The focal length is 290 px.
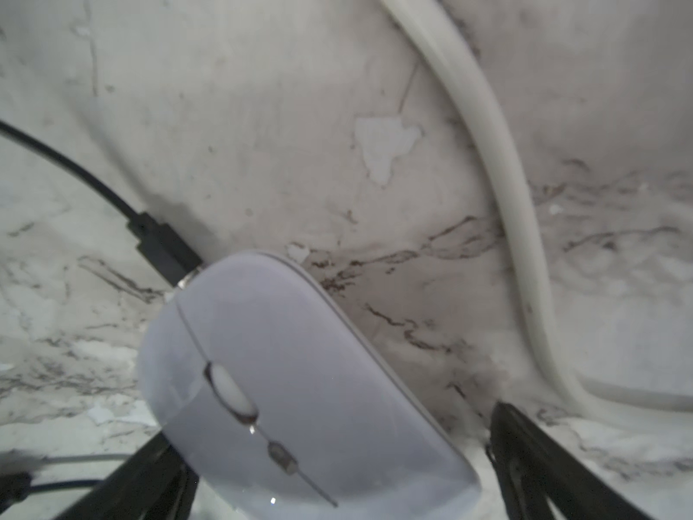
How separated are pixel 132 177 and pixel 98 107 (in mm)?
15

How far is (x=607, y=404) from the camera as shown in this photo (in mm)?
97

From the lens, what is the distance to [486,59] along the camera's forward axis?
6.6cm

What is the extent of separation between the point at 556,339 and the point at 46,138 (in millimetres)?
141

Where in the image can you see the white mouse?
(284, 383)

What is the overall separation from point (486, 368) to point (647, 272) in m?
0.050

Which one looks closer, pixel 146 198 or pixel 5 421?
pixel 146 198

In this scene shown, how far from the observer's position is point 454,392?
0.095 metres

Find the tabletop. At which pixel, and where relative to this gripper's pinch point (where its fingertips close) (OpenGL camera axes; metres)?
(284, 134), offset (-0.014, 0.078, 0.026)

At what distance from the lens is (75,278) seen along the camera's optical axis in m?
0.080

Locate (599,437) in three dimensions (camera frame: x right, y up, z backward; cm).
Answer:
(8.8, -5.8, -10.3)

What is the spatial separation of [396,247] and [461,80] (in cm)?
3.9

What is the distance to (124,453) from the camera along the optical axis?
0.100 meters

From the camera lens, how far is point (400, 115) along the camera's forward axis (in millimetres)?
69

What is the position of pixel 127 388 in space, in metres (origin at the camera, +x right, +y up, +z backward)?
(-0.070, -0.038, -0.092)

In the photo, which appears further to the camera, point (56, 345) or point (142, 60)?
point (56, 345)

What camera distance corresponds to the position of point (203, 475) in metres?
0.074

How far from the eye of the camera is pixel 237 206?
7.5cm

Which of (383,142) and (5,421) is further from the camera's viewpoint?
(5,421)
